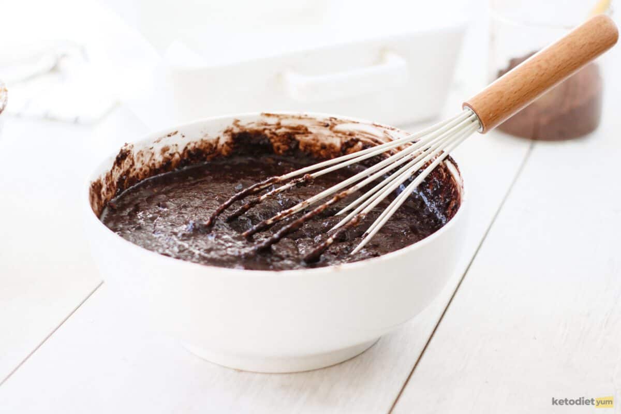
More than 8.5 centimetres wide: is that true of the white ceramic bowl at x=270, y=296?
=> yep
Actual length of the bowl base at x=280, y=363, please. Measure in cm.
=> 10.8
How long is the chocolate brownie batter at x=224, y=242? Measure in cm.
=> 21.0
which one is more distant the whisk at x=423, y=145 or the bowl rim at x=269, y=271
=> whisk
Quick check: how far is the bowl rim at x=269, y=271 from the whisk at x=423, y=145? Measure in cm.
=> 13.6
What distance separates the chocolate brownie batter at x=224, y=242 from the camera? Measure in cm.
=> 58.7
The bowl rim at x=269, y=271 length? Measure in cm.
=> 18.7
